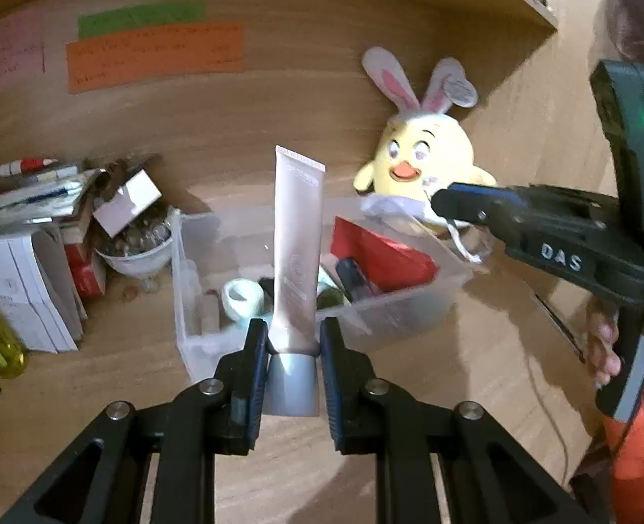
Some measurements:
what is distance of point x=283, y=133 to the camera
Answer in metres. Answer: 0.389 m
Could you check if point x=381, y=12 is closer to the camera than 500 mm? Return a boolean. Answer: True
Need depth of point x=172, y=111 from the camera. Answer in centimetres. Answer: 29.7 cm
